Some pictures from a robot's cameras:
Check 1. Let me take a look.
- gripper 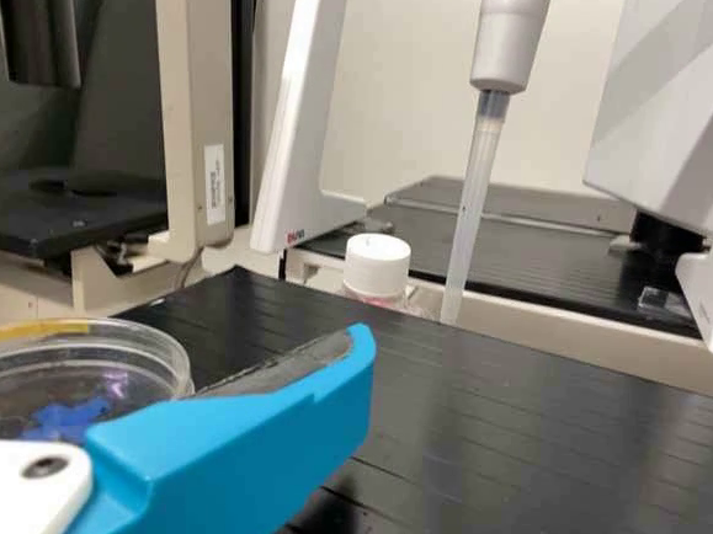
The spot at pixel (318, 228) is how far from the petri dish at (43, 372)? 26 centimetres.
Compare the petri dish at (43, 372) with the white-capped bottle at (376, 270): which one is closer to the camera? The petri dish.
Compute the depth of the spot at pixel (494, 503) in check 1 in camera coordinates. 17 centimetres.
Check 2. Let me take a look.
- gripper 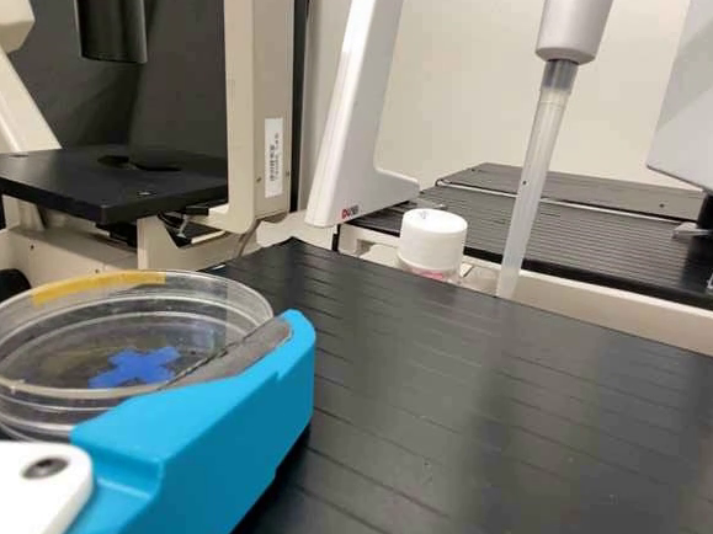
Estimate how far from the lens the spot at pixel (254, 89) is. 36 centimetres.
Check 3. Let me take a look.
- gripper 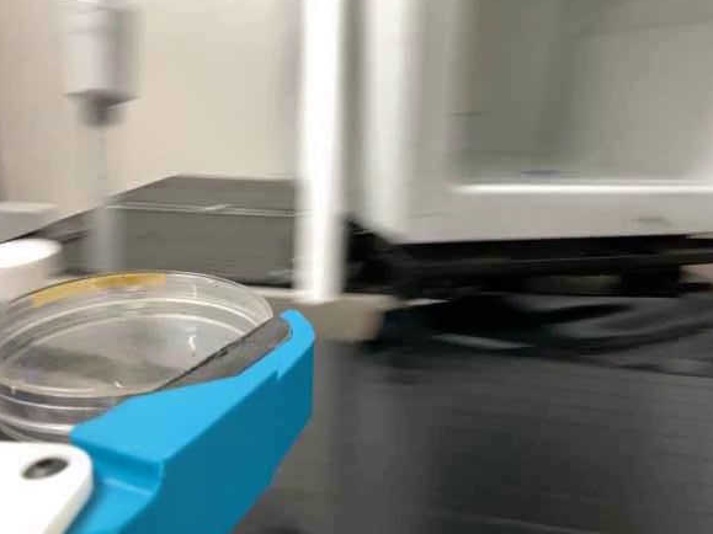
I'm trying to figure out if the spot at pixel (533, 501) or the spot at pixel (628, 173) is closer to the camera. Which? The spot at pixel (533, 501).
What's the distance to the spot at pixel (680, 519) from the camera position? 19 centimetres.
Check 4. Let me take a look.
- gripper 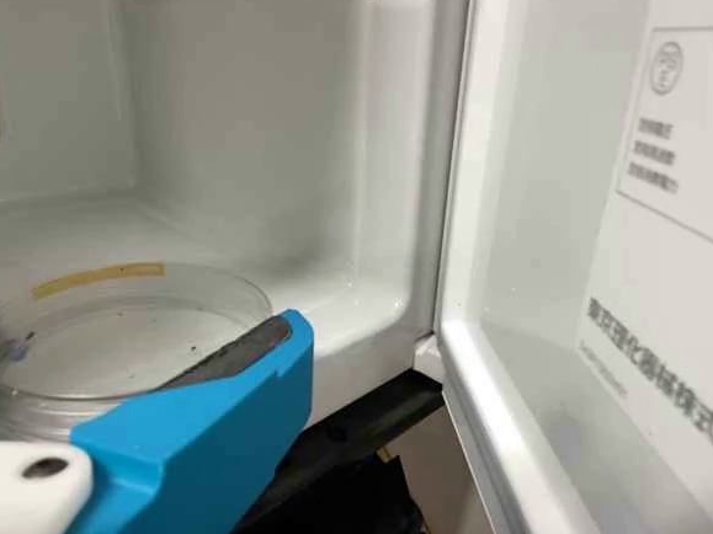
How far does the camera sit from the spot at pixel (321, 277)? 28 centimetres.
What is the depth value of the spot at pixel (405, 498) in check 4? 24 centimetres.
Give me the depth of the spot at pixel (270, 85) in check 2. 37 centimetres.
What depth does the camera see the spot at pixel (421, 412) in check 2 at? 19 centimetres.
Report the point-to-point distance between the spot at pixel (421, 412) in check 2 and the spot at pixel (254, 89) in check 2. 25 centimetres.
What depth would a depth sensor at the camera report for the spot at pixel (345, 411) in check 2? 19 centimetres.
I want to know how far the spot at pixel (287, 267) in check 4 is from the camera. 29 centimetres.
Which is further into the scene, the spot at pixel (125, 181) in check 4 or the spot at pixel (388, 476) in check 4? The spot at pixel (125, 181) in check 4.
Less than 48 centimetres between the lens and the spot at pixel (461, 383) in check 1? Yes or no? Yes.
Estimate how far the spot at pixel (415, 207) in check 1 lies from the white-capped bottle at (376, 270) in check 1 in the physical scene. 34 centimetres.
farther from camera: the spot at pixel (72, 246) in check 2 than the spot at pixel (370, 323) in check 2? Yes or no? Yes.
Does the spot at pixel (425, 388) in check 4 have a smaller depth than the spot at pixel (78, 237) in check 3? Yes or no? Yes.
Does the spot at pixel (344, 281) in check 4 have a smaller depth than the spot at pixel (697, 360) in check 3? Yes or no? Yes.
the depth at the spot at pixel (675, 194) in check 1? 39 centimetres.
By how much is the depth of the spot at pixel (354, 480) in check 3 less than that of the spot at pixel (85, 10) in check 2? 21 centimetres.
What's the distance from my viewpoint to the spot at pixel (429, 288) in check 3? 35 centimetres.
